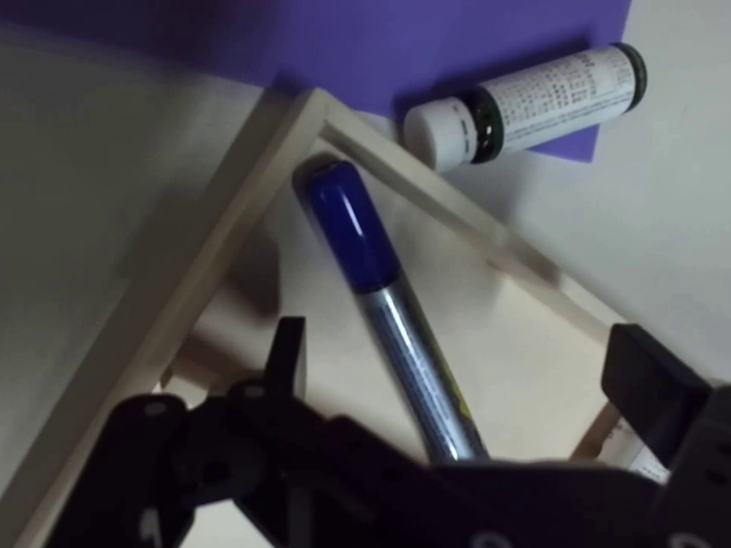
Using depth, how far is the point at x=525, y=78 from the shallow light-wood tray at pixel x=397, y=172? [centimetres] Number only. 4.8
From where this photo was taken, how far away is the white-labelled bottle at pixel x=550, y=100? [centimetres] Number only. 17.1
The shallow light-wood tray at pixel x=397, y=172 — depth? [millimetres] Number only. 175
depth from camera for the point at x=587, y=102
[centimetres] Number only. 17.5
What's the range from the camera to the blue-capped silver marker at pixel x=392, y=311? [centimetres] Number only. 17.7
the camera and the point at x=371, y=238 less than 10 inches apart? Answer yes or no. Yes.
